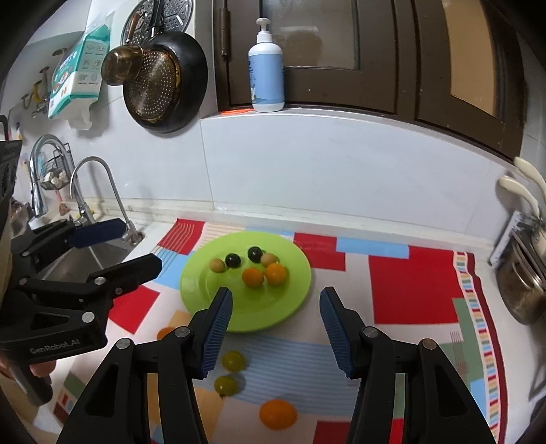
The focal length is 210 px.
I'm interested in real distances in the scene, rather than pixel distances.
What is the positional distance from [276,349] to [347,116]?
14.47 inches

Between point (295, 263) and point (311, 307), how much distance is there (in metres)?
0.08

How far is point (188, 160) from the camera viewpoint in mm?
400

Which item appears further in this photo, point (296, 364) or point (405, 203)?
point (405, 203)

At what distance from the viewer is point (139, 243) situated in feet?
1.45

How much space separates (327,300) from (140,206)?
1.934 ft

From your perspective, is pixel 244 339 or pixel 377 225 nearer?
pixel 244 339

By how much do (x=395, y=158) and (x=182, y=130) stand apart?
409 millimetres

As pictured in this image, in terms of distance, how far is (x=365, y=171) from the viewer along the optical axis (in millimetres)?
335

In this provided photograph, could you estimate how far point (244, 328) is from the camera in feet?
0.85

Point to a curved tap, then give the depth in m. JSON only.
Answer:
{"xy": [114, 188], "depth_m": 0.373}

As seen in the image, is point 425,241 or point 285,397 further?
point 425,241

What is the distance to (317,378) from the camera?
21.4cm

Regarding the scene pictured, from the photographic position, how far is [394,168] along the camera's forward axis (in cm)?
31.5

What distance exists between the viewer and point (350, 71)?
0.932ft

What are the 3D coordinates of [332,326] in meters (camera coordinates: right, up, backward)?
(0.028, -0.045, -0.094)

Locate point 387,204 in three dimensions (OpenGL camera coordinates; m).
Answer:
(0.212, 0.059, -0.358)

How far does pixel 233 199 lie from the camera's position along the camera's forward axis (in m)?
0.44
